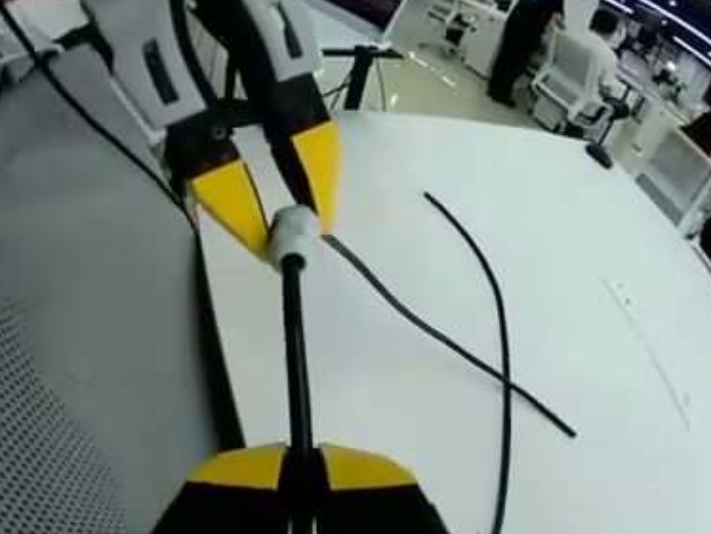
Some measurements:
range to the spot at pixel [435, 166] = 0.637 m
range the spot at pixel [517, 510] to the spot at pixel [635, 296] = 0.464 m
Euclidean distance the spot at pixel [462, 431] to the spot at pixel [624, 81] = 3.833 m
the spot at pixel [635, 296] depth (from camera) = 0.567 m
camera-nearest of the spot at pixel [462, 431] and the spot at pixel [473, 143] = the spot at pixel [462, 431]
